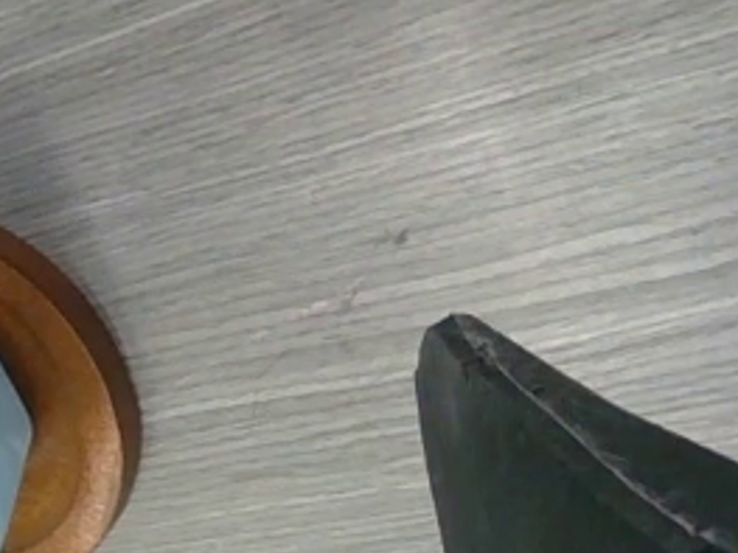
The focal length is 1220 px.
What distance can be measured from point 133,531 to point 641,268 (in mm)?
145

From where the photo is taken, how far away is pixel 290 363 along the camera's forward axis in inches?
11.00

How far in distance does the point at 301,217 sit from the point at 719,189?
3.24 inches

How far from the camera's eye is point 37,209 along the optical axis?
276 mm

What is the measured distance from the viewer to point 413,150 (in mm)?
251

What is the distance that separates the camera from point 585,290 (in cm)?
25.6

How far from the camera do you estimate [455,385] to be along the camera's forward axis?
13.6 centimetres

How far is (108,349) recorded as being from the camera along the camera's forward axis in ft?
0.94

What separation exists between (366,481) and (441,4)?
4.47 inches

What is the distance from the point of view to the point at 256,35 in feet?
0.81

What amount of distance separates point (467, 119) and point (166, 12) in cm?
6.5

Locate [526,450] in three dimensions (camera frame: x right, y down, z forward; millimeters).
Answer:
(13, 15, 113)

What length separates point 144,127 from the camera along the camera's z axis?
261 millimetres

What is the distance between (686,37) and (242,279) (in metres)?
0.10

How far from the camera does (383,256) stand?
26.3 cm

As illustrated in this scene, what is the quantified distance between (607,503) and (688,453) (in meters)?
0.01

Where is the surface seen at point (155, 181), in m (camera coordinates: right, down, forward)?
(-0.048, -0.021, 0.266)

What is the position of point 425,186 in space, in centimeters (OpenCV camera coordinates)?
(1.0, -1.9, 25.4)
